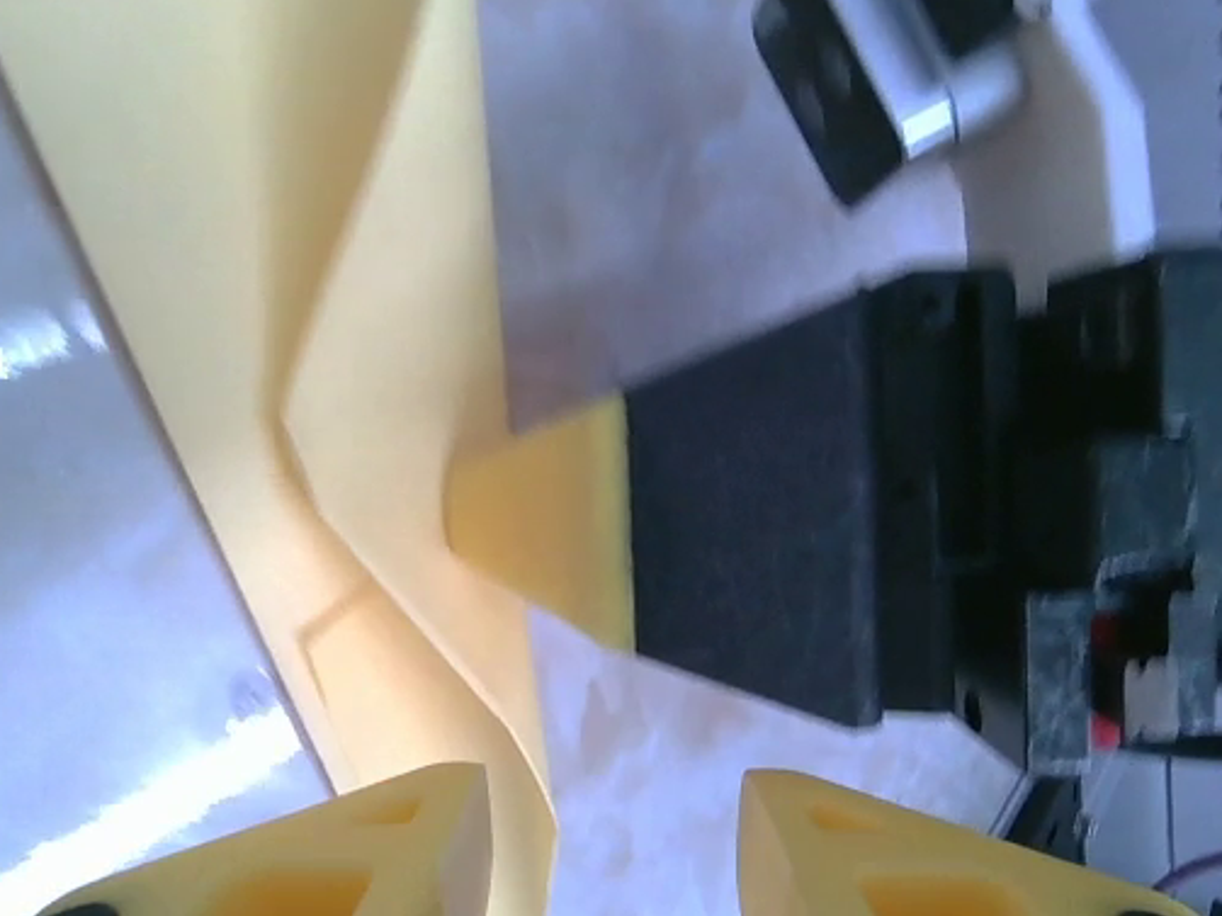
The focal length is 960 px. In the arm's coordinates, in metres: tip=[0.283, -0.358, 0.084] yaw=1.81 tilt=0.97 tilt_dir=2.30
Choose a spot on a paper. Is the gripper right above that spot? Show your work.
Paper: at (239, 66)
Where the gripper would land: (237, 683)
Gap right in the picture ~ 0.001 m
Gap up in the picture ~ 0.087 m
Picture right, in the arm's axes = (cos(yaw), sin(yaw)) = (cos(1.81), sin(1.81)) = (-0.237, 0.972)
Picture up, in the arm's axes = (-sin(yaw), cos(yaw)) = (-0.972, -0.237)
Move = gap right * picture right + gap up * picture up = 0.001 * (-0.237, 0.972) + 0.087 * (-0.972, -0.237) = (-0.085, -0.020) m
Target = tip + move = (0.283, -0.358) + (-0.085, -0.020) = (0.198, -0.378) m
Length of the move = sqrt((-0.085)**2 + (-0.020)**2) = 0.087 m
Lined up (within 0.02 m)? 0.087 >= 0.02, so no
